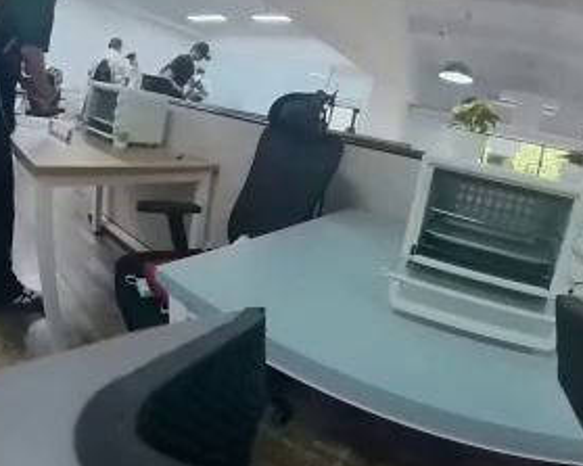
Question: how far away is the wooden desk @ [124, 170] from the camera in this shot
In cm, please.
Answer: 117.4 centimeters.

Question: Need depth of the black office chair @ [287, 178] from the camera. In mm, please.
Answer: 1115 millimeters.

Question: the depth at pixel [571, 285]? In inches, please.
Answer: 19.1 inches.

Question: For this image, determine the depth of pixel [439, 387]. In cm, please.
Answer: 35.5 centimeters.

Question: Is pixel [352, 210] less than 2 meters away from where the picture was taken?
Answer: Yes.

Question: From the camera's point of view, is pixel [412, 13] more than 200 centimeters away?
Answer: Yes.

